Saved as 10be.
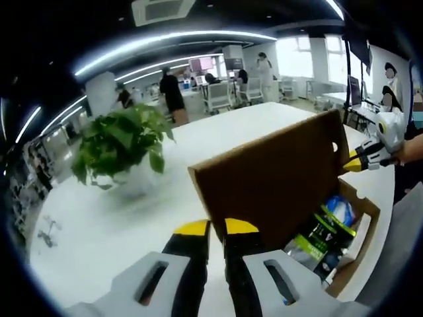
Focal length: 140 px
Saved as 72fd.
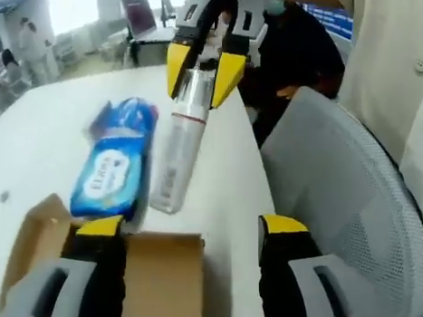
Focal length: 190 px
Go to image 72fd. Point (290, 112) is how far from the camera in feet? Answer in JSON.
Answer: {"result_ft": 1.1}
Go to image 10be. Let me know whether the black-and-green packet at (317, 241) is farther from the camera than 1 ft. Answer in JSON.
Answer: {"result": false}
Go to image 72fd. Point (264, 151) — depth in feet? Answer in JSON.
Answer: {"result_ft": 1.3}
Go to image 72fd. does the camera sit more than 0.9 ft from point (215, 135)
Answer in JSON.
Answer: {"result": true}
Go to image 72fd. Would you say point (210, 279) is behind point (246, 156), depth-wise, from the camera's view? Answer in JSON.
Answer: {"result": false}
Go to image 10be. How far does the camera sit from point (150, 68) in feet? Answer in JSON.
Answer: {"result_ft": 14.4}
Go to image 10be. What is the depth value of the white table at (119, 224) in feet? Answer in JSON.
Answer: {"result_ft": 1.0}
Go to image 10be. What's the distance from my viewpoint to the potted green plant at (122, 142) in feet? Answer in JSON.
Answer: {"result_ft": 0.8}
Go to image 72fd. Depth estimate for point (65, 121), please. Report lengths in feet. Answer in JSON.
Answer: {"result_ft": 1.5}
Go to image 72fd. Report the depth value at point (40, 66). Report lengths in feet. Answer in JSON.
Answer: {"result_ft": 6.6}
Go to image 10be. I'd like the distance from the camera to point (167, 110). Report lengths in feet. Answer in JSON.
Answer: {"result_ft": 8.7}
